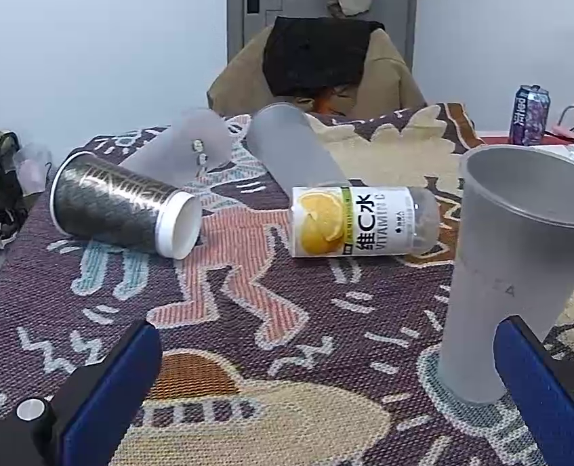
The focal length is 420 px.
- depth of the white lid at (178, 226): 35.6 cm
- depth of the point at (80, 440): 7.0 cm
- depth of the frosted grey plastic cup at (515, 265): 16.4 cm
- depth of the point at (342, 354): 27.9 cm
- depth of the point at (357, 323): 30.8 cm
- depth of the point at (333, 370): 26.7 cm
